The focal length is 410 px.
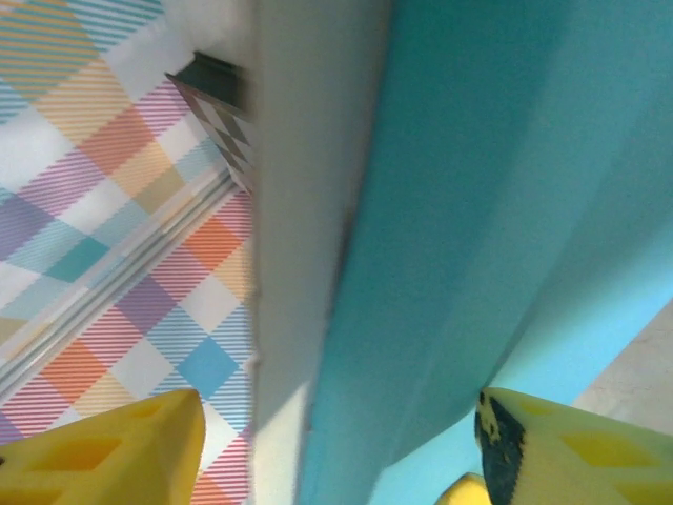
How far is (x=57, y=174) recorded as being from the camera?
1.663ft

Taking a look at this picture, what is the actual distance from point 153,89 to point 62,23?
148 mm

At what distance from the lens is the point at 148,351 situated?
0.791 metres

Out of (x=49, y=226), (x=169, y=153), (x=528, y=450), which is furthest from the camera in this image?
(x=169, y=153)

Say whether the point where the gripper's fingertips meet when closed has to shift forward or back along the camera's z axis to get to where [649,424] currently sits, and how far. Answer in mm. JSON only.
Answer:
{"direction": "forward", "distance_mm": 239}

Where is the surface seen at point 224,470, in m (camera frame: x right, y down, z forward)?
(-0.196, 0.397, 0.751)

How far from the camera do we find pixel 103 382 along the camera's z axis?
0.772m

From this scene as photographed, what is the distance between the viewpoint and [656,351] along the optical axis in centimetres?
25.7

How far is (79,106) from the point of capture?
1.504ft

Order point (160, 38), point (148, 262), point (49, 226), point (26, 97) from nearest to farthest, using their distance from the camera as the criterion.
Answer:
point (26, 97) → point (160, 38) → point (49, 226) → point (148, 262)

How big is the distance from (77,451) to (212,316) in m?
0.775

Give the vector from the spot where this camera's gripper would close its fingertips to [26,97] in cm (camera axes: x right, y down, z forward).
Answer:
(-30.2, -19.0, 31.1)

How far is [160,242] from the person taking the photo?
0.820 meters

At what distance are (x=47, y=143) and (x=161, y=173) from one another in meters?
0.223

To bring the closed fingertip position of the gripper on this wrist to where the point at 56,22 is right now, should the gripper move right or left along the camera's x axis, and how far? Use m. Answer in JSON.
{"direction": "left", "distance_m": 0.253}

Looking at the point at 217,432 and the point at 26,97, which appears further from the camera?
the point at 217,432

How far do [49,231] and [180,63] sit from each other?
11.71 inches

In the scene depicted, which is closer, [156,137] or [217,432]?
[156,137]

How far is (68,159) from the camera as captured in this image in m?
0.504

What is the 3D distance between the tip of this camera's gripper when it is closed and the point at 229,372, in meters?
0.754

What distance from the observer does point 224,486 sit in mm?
745

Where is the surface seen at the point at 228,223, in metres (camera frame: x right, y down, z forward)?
(-0.215, -0.064, 0.865)

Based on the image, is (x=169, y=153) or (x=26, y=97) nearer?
(x=26, y=97)

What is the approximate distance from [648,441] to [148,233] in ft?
2.762

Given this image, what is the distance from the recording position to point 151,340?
79.7 centimetres

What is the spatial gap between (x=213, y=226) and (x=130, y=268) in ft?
0.589

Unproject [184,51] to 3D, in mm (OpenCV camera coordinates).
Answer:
(-170, -235, 475)
